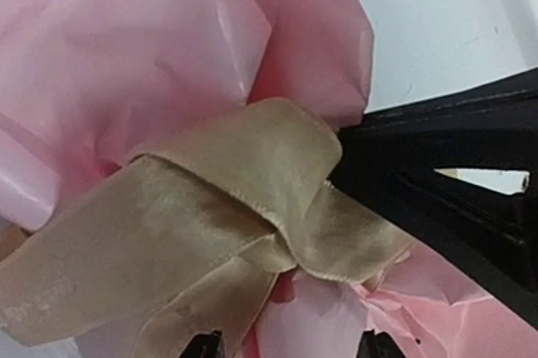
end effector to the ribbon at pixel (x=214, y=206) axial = 0.016 m
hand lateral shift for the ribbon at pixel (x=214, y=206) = left 0.018 m
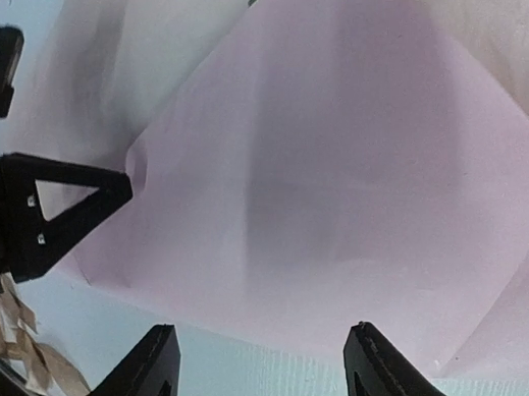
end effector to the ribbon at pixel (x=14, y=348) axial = 0.134 m
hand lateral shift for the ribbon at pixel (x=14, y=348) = left 0.321 m
